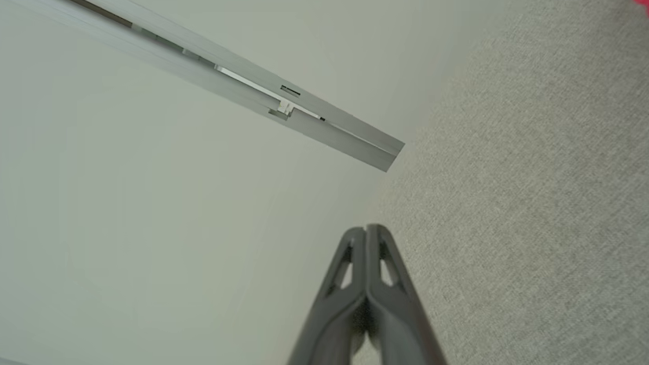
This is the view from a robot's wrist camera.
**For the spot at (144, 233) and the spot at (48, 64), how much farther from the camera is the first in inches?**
6.9 inches

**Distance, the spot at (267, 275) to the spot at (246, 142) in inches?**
13.5 inches

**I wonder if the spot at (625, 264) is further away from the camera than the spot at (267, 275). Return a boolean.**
false

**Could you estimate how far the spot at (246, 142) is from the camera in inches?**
30.0 inches

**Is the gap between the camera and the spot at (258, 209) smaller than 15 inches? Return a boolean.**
false

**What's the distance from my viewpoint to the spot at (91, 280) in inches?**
36.9 inches

